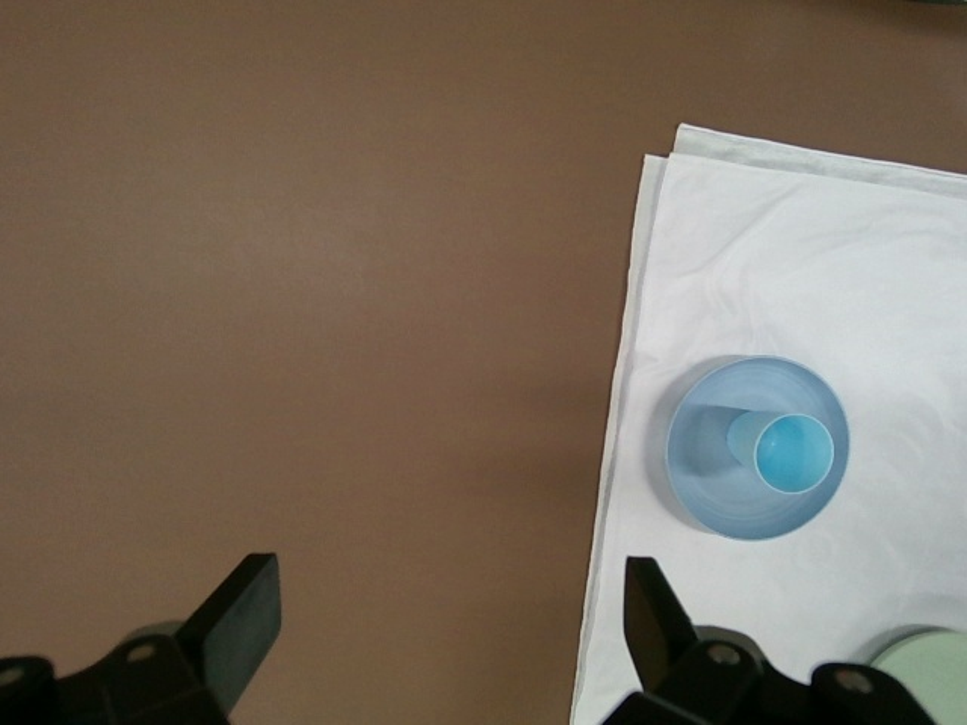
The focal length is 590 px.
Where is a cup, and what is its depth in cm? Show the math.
Position in the image: (790, 456)
Opposite edges: (727, 446), (833, 458)
Span in pixels = √((833 − 727)² + (458 − 446)²) = 107 px
True span ≈ 10.0 cm
Depth = focal length × true span ÷ span in pixels = 590 × 10.0 ÷ 107 = 55.1 cm
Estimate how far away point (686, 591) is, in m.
0.65
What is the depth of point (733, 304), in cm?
61.5
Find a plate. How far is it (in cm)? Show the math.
Position in the image: (698, 461)
Opposite edges: (757, 357), (757, 539)
Span in pixels = 539 − 357 = 182 px
True span ≈ 19.6 cm
Depth = focal length × true span ÷ span in pixels = 590 × 19.6 ÷ 182 = 63.5 cm
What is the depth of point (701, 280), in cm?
61.2
